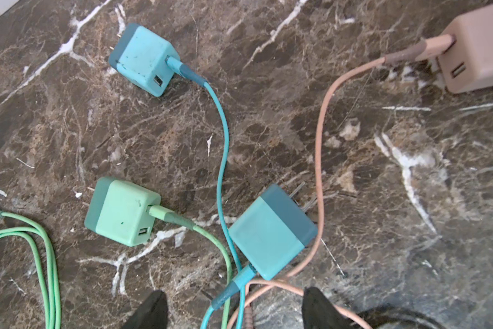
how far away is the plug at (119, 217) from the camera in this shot 16.5 cm
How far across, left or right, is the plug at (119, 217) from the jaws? Left by 8.7 cm
